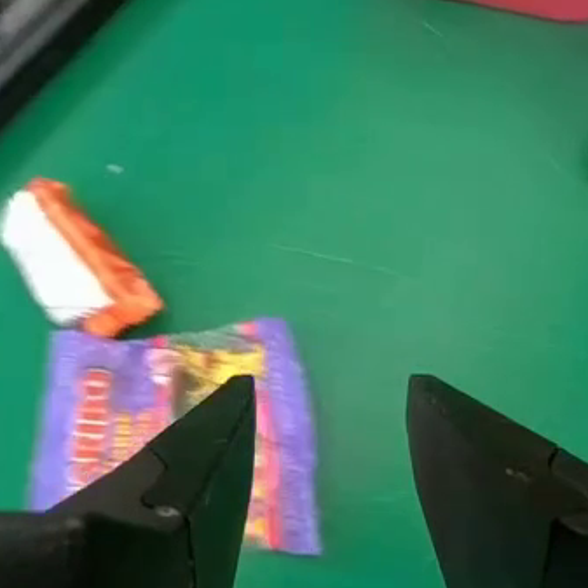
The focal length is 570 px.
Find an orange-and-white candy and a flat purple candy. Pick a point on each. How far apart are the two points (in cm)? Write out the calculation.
Orange-and-white candy: at (72, 267), depth ~ 19.7 cm
Flat purple candy: at (117, 430), depth ~ 18.6 cm
Gap across the image ~ 5.7 cm
Depth gap = 19.7 - 18.6 = 1.1 cm
Straight-line distance = sqrt(gap across the image**2 + depth gap**2) = sqrt(5.7**2 + 1.1**2) = 5.8 cm
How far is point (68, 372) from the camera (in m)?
0.196
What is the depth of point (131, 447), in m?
0.184
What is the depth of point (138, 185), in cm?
23.2
